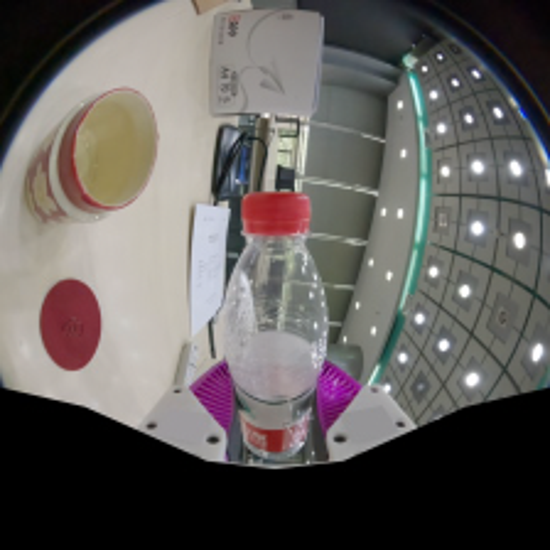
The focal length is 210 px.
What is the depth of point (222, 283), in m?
0.64
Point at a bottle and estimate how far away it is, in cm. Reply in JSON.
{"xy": [276, 313], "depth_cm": 8.5}
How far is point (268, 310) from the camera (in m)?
0.09
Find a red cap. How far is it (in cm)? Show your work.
Position in the image: (283, 212)
Opposite edges: (277, 192), (277, 234)
Apparent size = 234 - 192 = 42 px
Physical size ~ 1.7 cm
Distance from the camera = focal length * physical size / apparent size = 210 * 1.7 / 42 = 8.5 cm
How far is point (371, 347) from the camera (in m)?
4.06
